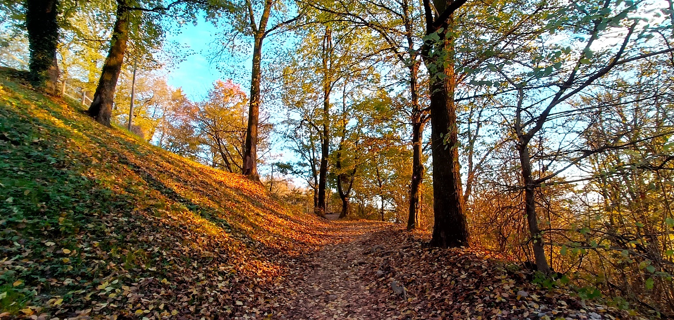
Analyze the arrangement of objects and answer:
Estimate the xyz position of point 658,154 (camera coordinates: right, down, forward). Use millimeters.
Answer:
(3187, -56, 2775)

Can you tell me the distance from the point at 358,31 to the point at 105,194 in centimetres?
727

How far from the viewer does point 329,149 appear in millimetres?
20922

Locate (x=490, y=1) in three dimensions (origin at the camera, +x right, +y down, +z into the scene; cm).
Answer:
(328, -340, 599)

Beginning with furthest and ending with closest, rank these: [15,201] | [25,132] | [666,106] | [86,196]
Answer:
1. [25,132]
2. [86,196]
3. [15,201]
4. [666,106]

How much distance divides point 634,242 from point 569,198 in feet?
2.34

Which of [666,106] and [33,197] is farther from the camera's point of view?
[33,197]

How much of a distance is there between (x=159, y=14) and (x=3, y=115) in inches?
247

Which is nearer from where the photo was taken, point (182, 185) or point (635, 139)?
point (635, 139)

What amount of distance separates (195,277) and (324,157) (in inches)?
594

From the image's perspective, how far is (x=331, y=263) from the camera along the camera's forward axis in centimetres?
743

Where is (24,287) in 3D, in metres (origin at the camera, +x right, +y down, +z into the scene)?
(-3.16, 1.29, 2.84)

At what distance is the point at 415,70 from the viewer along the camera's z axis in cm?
823

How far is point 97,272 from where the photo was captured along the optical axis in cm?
343

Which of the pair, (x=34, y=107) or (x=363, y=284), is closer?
(x=363, y=284)

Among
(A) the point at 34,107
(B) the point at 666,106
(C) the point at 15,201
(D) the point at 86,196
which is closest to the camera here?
(B) the point at 666,106

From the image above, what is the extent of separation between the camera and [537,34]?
3.58 m

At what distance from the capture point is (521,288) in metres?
3.73

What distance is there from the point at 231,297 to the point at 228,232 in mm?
2464

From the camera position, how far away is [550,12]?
3.95 m

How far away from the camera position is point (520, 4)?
4.21 m

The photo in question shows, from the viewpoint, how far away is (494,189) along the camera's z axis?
4316 mm

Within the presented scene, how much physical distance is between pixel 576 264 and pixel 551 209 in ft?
2.98
